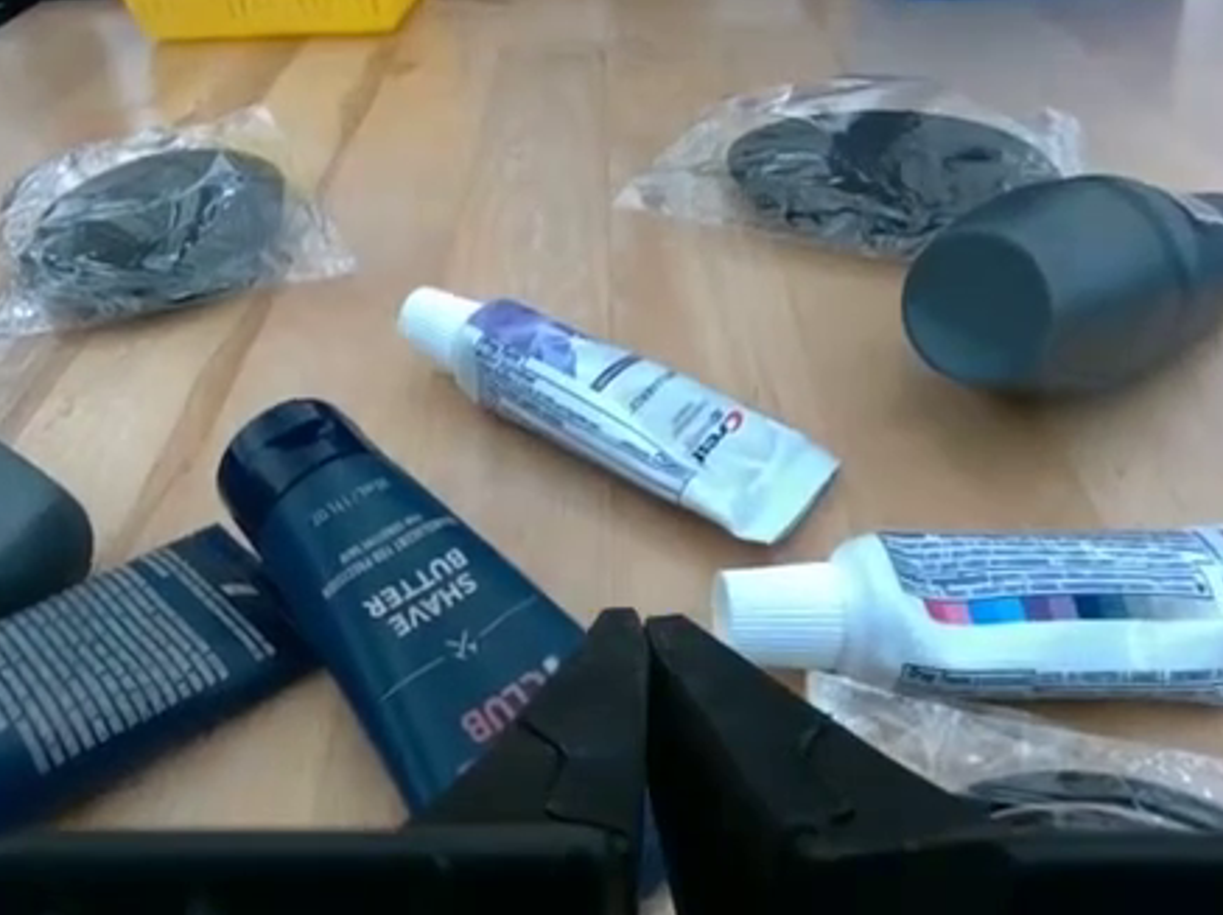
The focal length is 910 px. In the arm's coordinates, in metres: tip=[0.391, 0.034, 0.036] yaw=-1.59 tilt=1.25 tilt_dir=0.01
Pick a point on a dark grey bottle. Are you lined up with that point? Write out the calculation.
Dark grey bottle: pixel (1087, 272)
Where the gripper would land if lowered vertically: (637, 837)
Error right in the image: about 0.092 m
Error up in the image: about 0.087 m
Image right, in the arm's axes = (cos(yaw), sin(yaw)) = (cos(-1.59), sin(-1.59)) = (-0.019, -1.000)
Image up, in the arm's axes = (-sin(yaw), cos(yaw)) = (1.000, -0.019)
Move = error right * image right + error up * image up = 0.092 * (-0.019, -1.000) + 0.087 * (1.000, -0.019) = (0.085, -0.094) m
Target = tip + move = (0.391, 0.034) + (0.085, -0.094) = (0.476, -0.060) m
Length of the move = sqrt(0.085^2 + (-0.094)^2) = 0.127 m
Lined up (within 0.02 m)? 0.127 >= 0.02, so no
